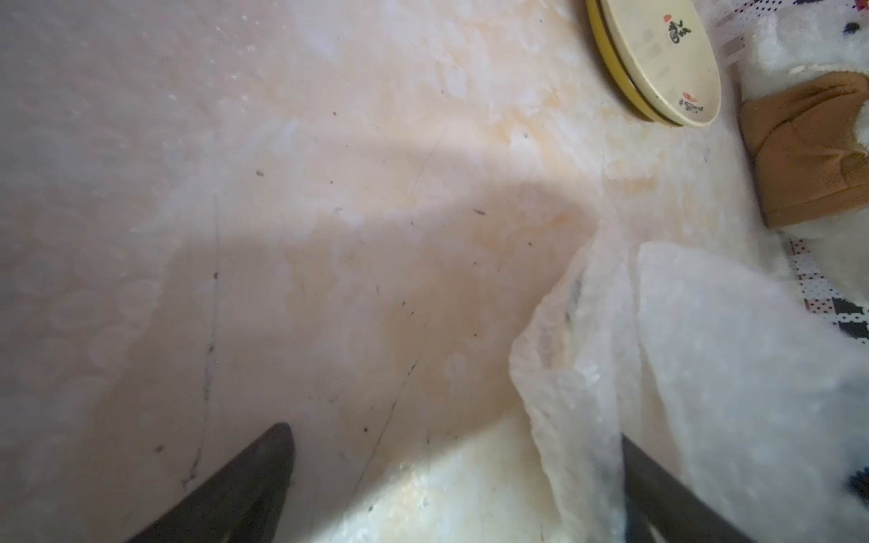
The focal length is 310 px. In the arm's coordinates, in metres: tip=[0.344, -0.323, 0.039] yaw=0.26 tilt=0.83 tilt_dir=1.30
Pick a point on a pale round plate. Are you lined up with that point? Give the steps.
Pale round plate: pixel (659, 36)
Going straight down, the gripper lands at: (406, 423)
Gap right in the image ~ 0.211 m
Gap up in the image ~ 0.260 m
Image right, in the arm's axes = (cos(yaw), sin(yaw)) = (cos(0.26), sin(0.26)) = (0.966, 0.257)
Image up, in the arm's axes = (-sin(yaw), cos(yaw)) = (-0.257, 0.966)
Move = gap right * image right + gap up * image up = 0.211 * (0.966, 0.257) + 0.260 * (-0.257, 0.966) = (0.137, 0.305) m
New position = tip + move = (0.344, -0.323) + (0.137, 0.305) = (0.481, -0.018) m
Length of the move = sqrt(0.137**2 + 0.305**2) = 0.334 m
Lined up (within 0.02 m)? 0.334 >= 0.02, so no
